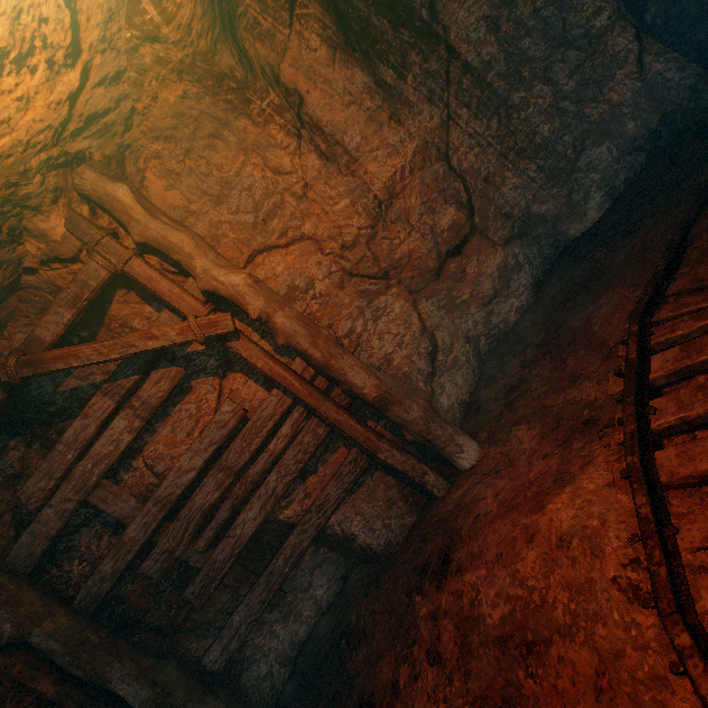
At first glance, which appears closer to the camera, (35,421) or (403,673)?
(403,673)

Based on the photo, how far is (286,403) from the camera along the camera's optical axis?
13.9 ft

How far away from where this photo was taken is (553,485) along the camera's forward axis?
2958mm

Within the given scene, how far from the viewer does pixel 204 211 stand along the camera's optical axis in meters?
4.44

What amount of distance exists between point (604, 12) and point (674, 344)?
4.57 meters

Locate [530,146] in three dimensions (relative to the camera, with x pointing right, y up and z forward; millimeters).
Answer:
(2261, 2661, 5226)

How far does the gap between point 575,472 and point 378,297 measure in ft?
9.47

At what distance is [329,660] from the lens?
4.30 meters

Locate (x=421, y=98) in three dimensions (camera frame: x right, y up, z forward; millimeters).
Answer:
(811, 3037, 4864)

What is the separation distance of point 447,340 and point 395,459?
5.86ft

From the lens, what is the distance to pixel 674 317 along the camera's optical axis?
10.0 ft

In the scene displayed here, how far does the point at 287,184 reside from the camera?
4.44 meters

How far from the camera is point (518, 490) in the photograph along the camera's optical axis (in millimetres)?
3282

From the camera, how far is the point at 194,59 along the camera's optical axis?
138 inches

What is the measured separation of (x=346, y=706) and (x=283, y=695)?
141 cm

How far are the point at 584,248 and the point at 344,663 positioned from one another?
17.4 ft

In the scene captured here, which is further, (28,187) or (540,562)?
(28,187)

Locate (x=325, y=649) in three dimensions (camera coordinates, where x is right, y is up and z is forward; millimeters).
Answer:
(-293, -3100, 4457)

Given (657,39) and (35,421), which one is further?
(657,39)

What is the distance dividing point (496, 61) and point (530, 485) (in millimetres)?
4903

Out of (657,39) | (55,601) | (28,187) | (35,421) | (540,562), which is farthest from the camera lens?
(657,39)

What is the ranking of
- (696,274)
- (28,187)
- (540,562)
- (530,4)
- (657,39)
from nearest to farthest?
(540,562) → (696,274) → (28,187) → (530,4) → (657,39)

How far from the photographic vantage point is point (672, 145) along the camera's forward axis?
4.82 metres
